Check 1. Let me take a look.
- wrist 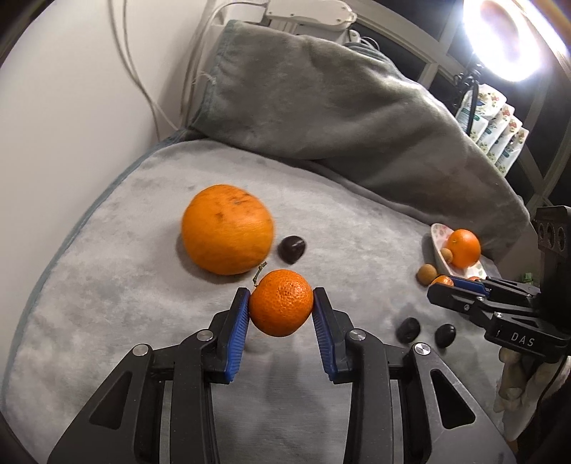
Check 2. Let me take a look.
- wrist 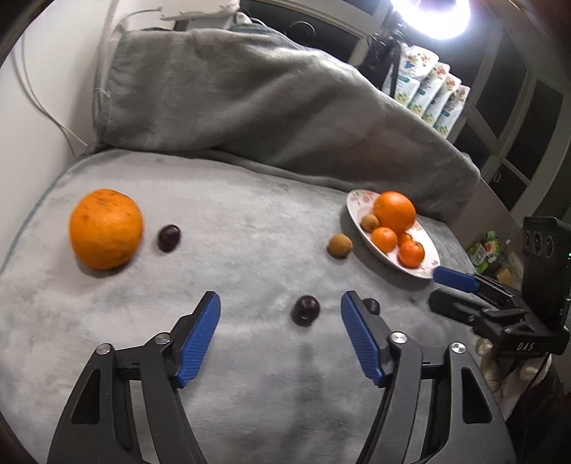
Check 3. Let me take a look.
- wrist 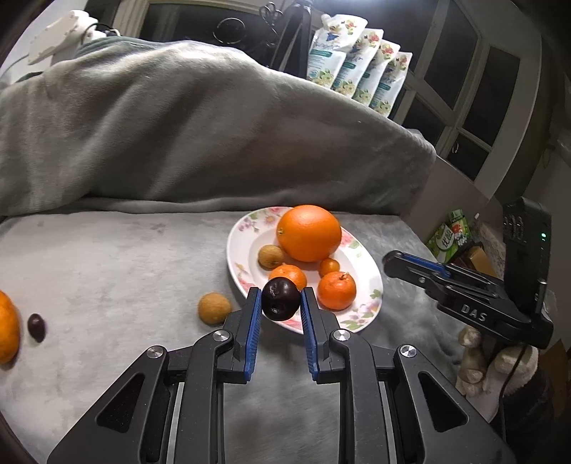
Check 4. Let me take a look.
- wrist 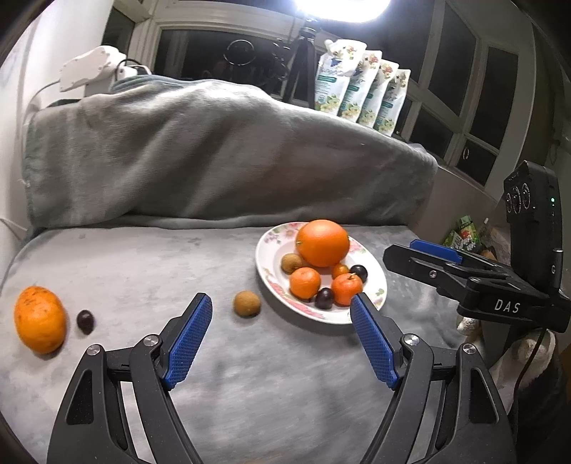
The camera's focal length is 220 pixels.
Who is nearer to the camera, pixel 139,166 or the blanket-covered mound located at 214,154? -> Pixel 139,166.
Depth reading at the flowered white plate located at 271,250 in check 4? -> Approximately 29.0 centimetres.
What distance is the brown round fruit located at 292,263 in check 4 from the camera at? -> Approximately 27.7 centimetres.
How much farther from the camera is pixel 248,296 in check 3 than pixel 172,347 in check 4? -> 4.1 centimetres.
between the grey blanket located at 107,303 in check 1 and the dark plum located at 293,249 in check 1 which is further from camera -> The dark plum.
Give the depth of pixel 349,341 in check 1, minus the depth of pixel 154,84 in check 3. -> -8.2 centimetres.
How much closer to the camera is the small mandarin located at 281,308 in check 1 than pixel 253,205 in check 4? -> 24.7 centimetres.
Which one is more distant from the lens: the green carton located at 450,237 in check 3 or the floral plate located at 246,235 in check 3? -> The green carton.
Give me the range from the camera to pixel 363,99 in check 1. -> Approximately 23.7 centimetres.
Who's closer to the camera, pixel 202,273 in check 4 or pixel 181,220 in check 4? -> Pixel 202,273 in check 4.
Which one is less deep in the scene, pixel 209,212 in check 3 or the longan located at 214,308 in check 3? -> The longan located at 214,308 in check 3.
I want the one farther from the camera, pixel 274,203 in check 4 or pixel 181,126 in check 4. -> Pixel 274,203 in check 4.
